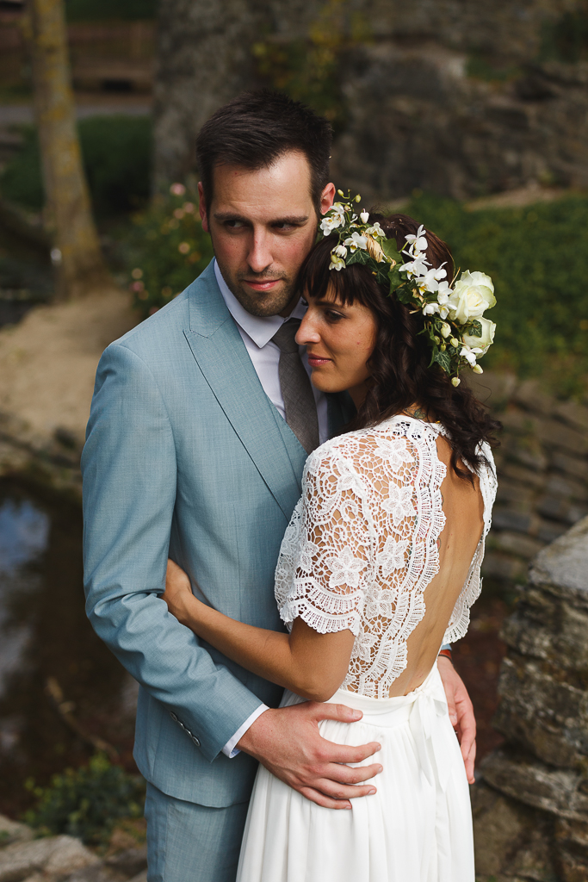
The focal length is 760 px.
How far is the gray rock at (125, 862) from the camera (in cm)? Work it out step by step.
Endpoints: (105, 863), (146, 846)
Physical span ≈ 17.6 cm
Span in the image = √((146 − 105)² + (863 − 846)²) = 44 px
Depth = focal length × physical span / span in the image = 760 × 17.6 / 44 = 304.0 cm
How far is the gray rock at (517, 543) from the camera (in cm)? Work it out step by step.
Endpoints: (490, 534), (538, 551)
Physical span ≈ 35.6 cm
Span in the image = √((538 − 490)² + (551 − 534)²) = 51 px
Depth = focal length × physical span / span in the image = 760 × 35.6 / 51 = 530.5 cm
